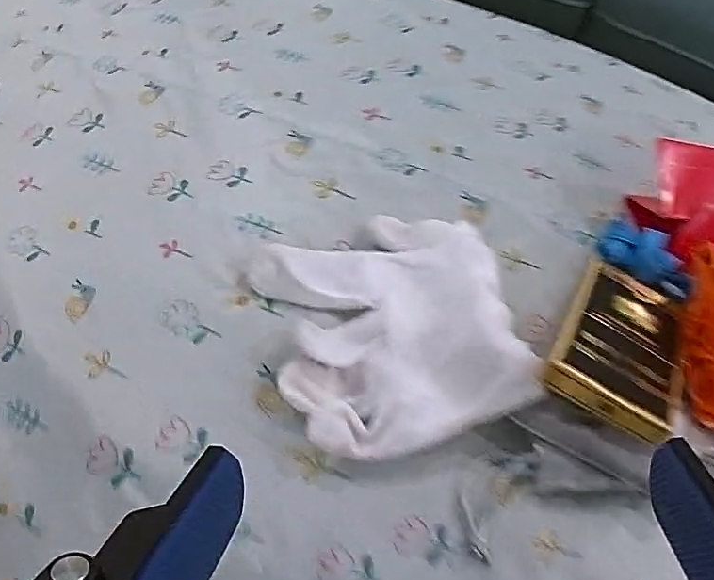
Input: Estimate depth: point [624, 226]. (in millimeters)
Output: about 268 millimeters
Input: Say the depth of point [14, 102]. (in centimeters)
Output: about 29.7 centimeters
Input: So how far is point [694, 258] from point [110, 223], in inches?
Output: about 10.6 inches
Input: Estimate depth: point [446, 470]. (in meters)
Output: about 0.214 meters
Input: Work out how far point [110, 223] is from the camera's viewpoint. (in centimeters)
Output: about 25.9 centimeters
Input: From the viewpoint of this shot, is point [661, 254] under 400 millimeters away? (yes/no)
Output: yes
